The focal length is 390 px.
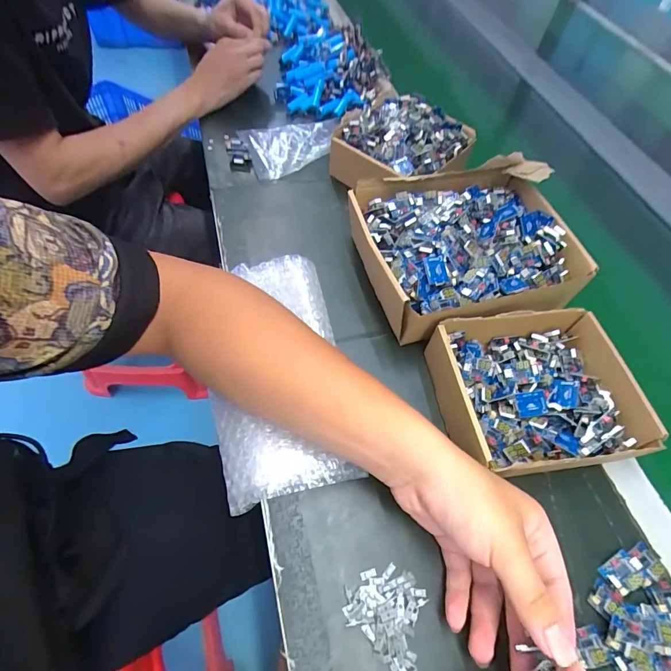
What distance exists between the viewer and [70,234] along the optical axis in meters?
0.284

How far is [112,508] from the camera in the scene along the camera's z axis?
0.424 metres

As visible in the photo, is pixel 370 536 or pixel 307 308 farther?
pixel 307 308

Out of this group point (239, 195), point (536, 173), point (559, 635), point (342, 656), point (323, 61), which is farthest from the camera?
point (323, 61)

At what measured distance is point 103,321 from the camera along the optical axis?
279mm

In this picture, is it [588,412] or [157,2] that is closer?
[588,412]

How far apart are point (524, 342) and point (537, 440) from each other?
0.328 ft

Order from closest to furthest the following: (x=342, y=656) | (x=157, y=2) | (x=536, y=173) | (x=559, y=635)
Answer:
(x=559, y=635) → (x=342, y=656) → (x=536, y=173) → (x=157, y=2)

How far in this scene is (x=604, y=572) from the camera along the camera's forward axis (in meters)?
0.314

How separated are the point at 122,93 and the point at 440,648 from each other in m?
2.290

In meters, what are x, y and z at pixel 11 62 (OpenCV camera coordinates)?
(-0.402, -0.338, 0.489)

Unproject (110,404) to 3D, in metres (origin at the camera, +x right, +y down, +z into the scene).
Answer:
(-0.690, 0.212, 1.211)

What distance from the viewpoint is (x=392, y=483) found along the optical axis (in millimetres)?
290

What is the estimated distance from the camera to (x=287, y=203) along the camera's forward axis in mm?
543

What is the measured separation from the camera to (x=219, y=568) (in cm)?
47.6

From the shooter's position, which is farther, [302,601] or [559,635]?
[302,601]

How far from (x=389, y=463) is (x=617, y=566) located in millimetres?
211

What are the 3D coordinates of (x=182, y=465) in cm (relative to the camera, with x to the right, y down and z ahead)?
(-19.6, 16.7, 50.6)

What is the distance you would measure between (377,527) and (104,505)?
0.990ft

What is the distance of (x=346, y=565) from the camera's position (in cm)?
30.4

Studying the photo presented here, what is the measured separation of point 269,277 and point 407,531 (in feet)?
0.883

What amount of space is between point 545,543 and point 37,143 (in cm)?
73.7

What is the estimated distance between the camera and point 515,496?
0.267 meters
